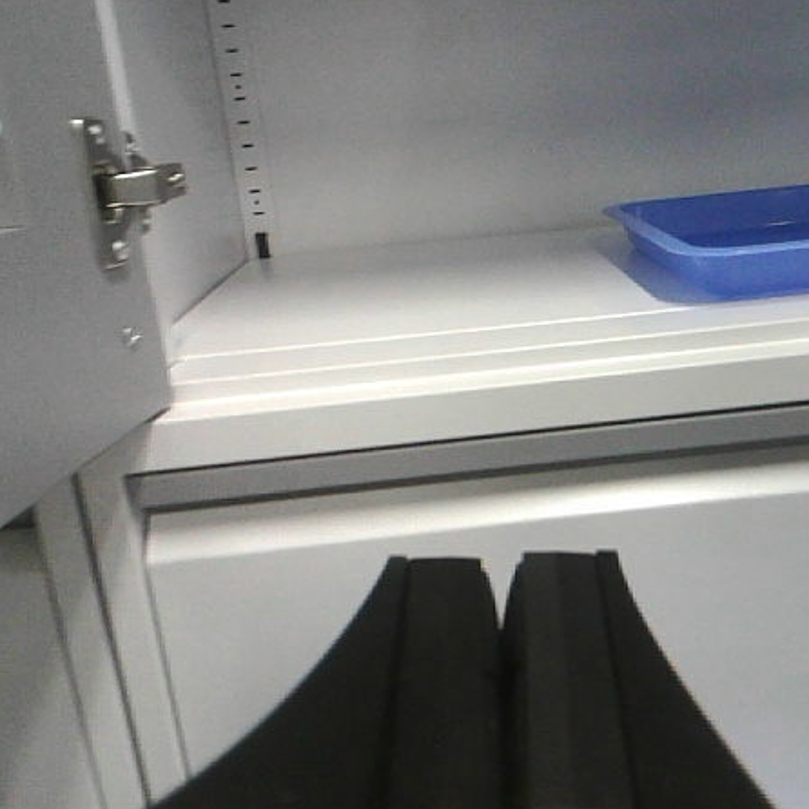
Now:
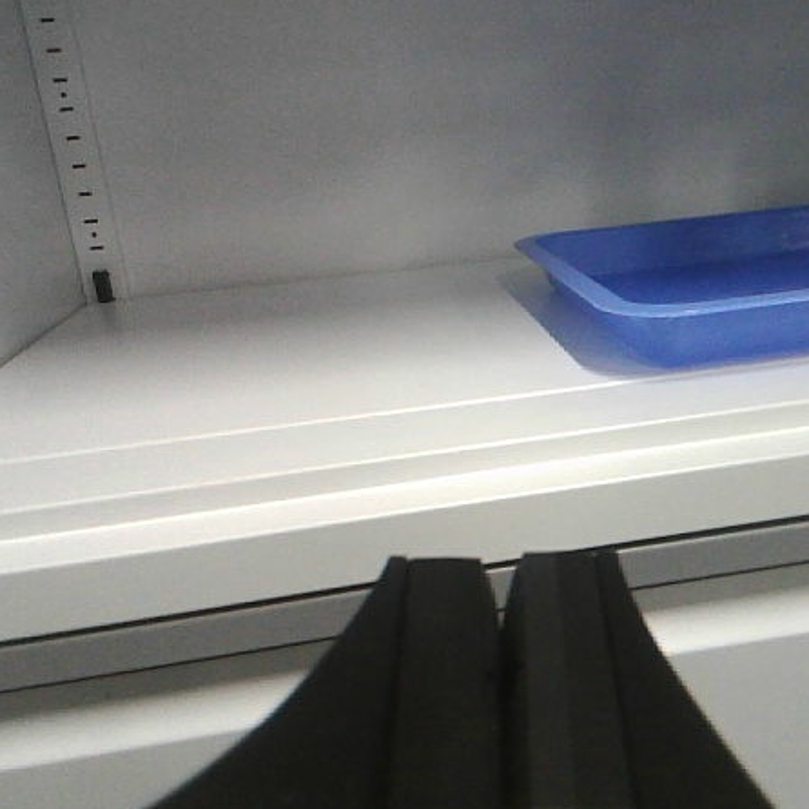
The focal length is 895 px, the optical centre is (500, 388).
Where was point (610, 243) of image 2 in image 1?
[684, 211]
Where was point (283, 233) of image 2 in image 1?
[407, 203]
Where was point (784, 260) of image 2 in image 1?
out of view
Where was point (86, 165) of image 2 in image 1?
[253, 146]
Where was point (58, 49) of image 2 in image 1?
[234, 51]
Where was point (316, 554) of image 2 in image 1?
[458, 410]
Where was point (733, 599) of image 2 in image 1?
[762, 465]
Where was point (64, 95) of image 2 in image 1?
[237, 88]
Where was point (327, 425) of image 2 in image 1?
[459, 333]
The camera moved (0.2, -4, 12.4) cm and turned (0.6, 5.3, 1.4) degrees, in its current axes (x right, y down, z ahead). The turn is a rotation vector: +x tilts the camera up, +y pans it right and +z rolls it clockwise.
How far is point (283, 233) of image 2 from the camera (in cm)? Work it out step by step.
In image 1: (407, 203)
Lens distortion: small
Without the rotation = (407, 203) rotated by (-0.6, -5.3, -1.4) degrees = (318, 214)
Parallax in x = 318 − 283 = 35 px
Pixels from centre = 318 − 500 = -182 px
Depth = (focal length × move right − pixels from centre × move ahead) / parallax = (895 × 0.2 − (-182) × 12.4) / 35 = (179 − (-2256.8)) / 35 = 2435.8 / 35 = 69.6 cm
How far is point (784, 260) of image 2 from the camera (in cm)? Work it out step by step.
In image 1: out of view, so can't triangulate
Depth by eye ≈ 61.0 cm
